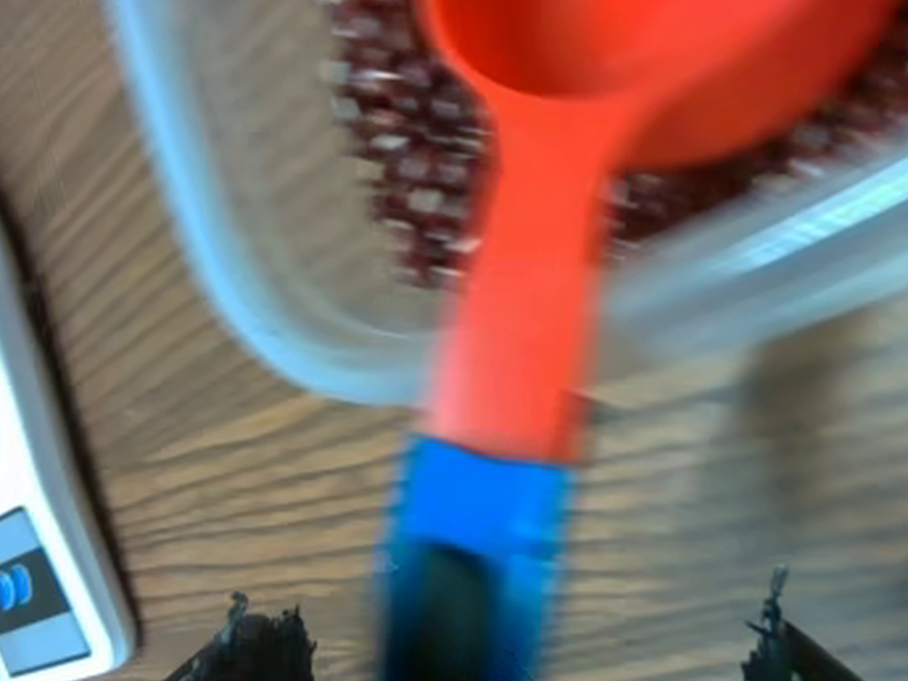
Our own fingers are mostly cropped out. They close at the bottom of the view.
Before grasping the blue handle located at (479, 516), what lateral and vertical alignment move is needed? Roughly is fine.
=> 1cm left, then 2cm up.
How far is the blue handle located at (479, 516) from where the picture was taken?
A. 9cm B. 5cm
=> A.
